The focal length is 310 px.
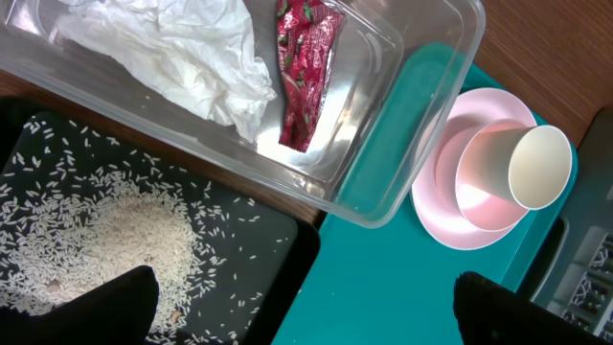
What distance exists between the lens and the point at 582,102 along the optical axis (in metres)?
0.414

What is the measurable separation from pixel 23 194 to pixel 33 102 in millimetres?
74

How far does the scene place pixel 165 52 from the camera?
23.1 cm

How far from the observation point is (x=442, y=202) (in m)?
0.360

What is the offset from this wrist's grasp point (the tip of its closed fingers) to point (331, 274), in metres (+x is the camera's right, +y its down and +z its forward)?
(0.027, 0.078, 0.248)

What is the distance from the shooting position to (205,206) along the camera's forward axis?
0.954ft

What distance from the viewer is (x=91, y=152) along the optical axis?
0.842 feet

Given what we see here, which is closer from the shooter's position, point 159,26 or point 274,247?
point 159,26

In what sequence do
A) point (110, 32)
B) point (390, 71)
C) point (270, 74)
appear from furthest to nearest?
point (390, 71)
point (270, 74)
point (110, 32)

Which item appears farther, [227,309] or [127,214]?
[227,309]

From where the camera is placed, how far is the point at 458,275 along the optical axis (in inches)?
15.66

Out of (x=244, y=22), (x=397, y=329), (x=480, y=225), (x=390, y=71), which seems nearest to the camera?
(x=244, y=22)

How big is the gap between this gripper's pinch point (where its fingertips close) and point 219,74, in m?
0.197

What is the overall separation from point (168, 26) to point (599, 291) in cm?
51.9

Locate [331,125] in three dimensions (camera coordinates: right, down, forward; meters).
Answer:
(0.023, -0.048, 0.311)

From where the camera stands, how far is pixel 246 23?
0.833 ft

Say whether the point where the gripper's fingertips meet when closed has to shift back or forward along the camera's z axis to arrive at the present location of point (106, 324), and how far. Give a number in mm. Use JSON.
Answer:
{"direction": "back", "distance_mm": 23}

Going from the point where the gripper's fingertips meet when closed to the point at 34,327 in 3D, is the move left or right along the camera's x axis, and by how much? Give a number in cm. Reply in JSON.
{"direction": "left", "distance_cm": 5.1}

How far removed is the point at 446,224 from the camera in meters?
0.367

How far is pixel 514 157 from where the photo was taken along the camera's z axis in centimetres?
27.4

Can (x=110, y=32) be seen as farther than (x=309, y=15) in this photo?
No

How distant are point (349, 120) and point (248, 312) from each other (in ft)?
0.736

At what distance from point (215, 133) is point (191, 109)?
1.28 inches

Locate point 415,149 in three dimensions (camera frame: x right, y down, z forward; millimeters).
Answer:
(80, -18, 232)

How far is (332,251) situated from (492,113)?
0.243 m

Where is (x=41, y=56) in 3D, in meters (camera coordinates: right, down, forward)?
(-0.204, -0.090, 0.235)

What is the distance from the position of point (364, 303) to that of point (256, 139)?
0.746ft
